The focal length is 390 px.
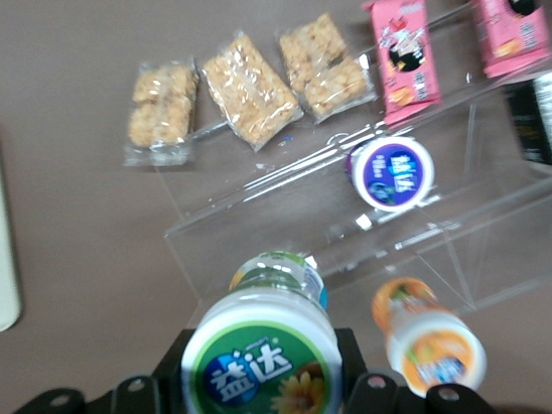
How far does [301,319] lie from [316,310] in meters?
0.011

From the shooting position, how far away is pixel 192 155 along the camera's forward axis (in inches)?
17.70

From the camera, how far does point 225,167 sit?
45.0 centimetres

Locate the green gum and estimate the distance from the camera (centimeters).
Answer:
(259, 377), 12.3 centimeters

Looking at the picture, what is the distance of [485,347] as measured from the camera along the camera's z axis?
46.8 cm

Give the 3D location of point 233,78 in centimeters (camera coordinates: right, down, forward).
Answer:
(-4.4, -13.5, 40.8)

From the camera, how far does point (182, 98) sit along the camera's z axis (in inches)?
16.23

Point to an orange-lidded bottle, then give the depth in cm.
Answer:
[429, 342], 22.8 cm

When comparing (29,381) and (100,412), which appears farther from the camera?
(29,381)

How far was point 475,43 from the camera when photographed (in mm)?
410

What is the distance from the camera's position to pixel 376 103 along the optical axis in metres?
0.427

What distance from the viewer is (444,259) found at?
17.81 inches

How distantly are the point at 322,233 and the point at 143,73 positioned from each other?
267 millimetres

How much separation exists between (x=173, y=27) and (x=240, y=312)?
398mm

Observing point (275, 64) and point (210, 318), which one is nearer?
point (210, 318)

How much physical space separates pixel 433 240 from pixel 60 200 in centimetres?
44.5

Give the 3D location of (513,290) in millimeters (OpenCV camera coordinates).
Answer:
(288, 102, 454)

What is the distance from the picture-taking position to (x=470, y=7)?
404mm

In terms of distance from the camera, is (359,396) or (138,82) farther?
(138,82)

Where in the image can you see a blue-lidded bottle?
(391, 171)
